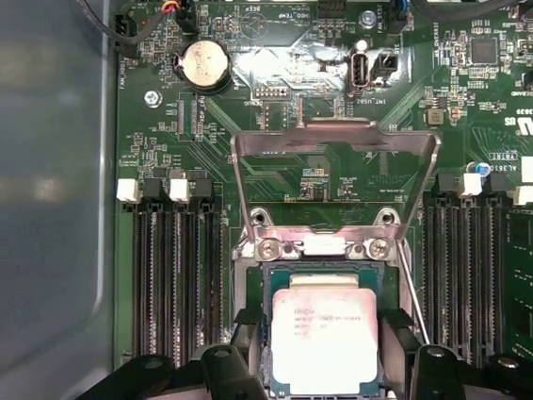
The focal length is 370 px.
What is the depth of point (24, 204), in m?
0.112
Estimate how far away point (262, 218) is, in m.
0.162
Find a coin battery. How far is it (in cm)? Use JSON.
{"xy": [204, 63], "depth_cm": 15.8}
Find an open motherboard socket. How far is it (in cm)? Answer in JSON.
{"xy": [252, 274], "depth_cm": 15.9}
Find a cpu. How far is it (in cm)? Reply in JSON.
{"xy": [325, 337], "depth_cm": 14.8}
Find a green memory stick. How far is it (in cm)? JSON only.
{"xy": [529, 278], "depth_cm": 14.0}
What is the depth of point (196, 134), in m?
0.163
